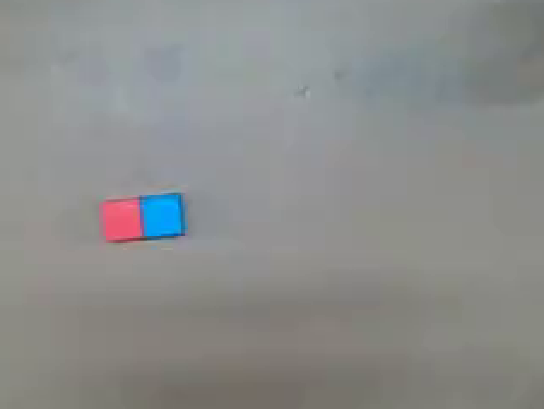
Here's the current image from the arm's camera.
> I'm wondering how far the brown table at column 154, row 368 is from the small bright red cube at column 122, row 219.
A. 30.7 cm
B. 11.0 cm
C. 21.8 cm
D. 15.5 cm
D.
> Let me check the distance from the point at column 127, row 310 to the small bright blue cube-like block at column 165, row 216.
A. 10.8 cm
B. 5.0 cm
A.
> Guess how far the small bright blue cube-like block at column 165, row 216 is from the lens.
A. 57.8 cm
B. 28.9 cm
A.
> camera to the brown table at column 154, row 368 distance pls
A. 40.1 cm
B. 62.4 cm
B.
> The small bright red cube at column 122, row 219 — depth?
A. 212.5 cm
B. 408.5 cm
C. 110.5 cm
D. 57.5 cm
D.
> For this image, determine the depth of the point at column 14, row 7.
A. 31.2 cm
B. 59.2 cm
B.
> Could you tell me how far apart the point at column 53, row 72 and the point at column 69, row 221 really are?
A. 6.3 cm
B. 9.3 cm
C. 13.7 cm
C.
